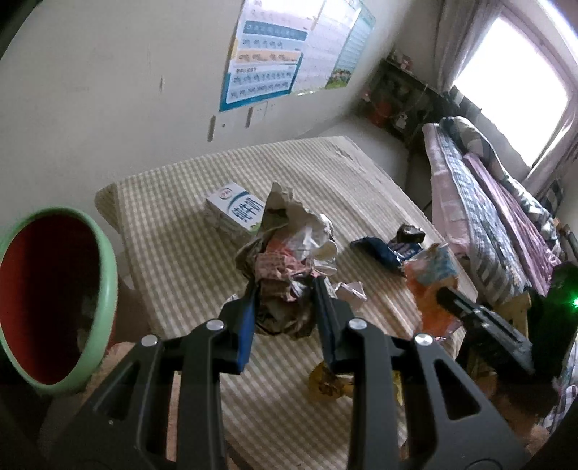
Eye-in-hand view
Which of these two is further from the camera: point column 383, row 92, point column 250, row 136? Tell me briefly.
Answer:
Point column 383, row 92, I'd say.
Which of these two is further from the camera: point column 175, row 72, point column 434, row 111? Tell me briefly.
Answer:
Point column 434, row 111, I'd say.
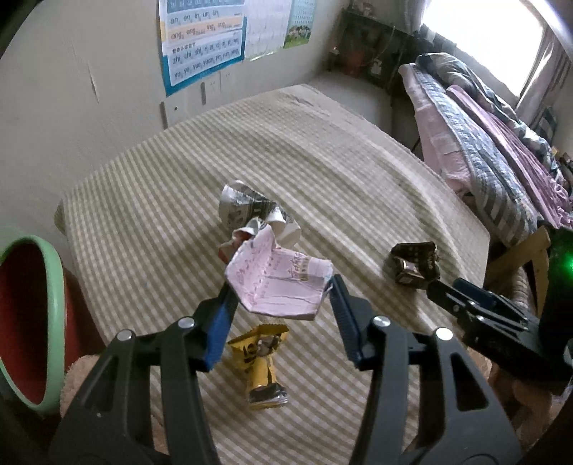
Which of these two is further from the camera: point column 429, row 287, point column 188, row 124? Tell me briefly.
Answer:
Point column 188, row 124, I'd say.
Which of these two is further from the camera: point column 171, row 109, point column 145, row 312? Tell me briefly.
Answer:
Point column 171, row 109, I'd say.
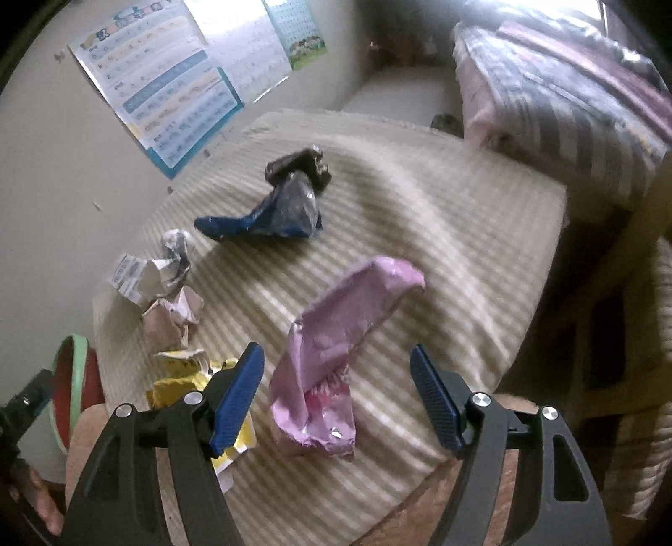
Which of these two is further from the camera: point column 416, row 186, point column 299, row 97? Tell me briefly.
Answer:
Point column 299, row 97, I'd say.
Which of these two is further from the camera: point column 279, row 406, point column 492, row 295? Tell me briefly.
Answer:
Point column 492, row 295, I'd say.
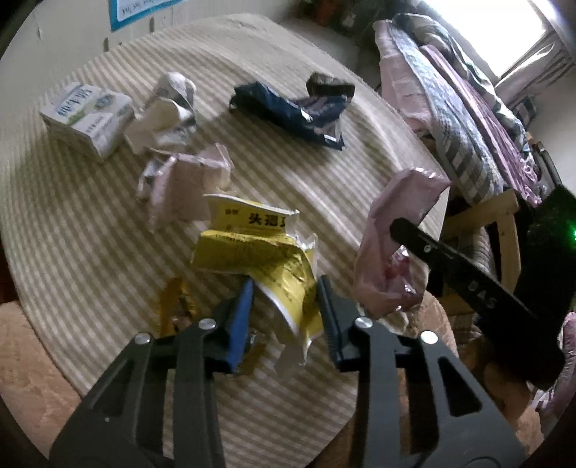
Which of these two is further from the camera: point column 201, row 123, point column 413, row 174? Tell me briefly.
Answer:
Point column 201, row 123, I'd say.
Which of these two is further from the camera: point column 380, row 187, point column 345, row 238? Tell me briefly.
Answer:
Point column 380, row 187, I'd say.
